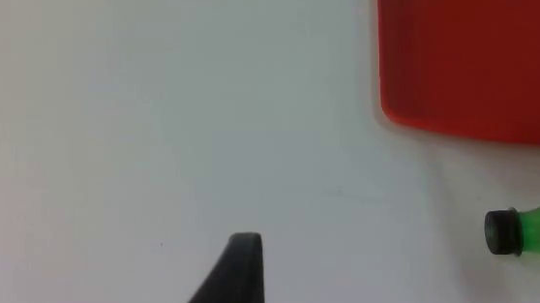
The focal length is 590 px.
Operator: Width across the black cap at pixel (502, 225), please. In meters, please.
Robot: 0.023
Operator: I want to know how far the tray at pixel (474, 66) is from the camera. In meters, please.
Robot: 0.534
